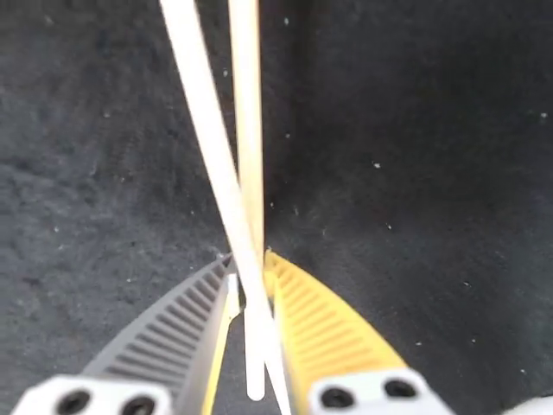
Which has the larger depth value, the spot at (x=527, y=329) or the spot at (x=380, y=379)?
spot at (x=527, y=329)
Compare the spot at (x=378, y=379) with the spot at (x=269, y=48): which one is closer to the camera?
spot at (x=378, y=379)
What depth does the camera see the spot at (x=483, y=30) at? Measure in cm. Roughly is fine. Just the number.
10
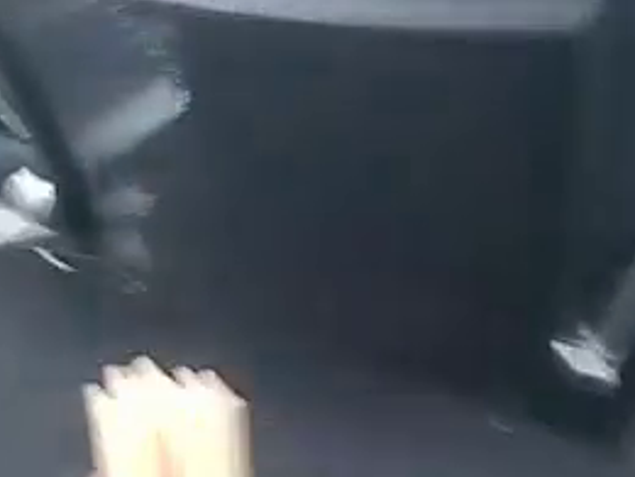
What depth does the camera see the spot at (x=462, y=209) at? Measure in cm. Roughly is fine. Just the number.
57
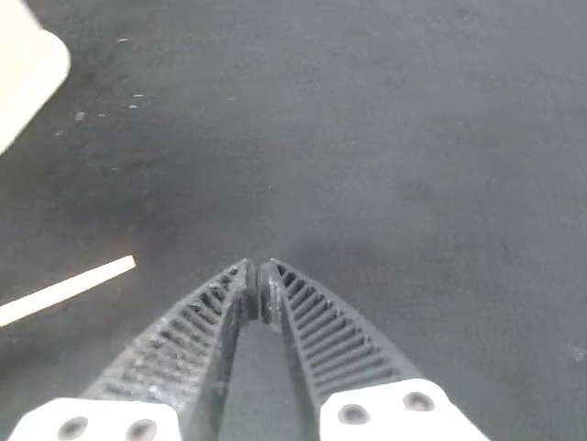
What depth does the camera see the spot at (x=443, y=278) at? Measure in cm. Roughly is fine. Just the number.
16
